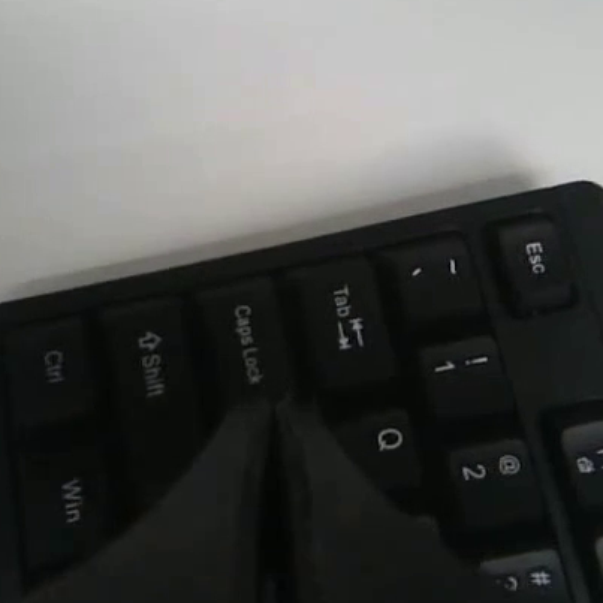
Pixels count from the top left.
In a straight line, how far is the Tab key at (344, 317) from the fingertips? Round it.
4cm
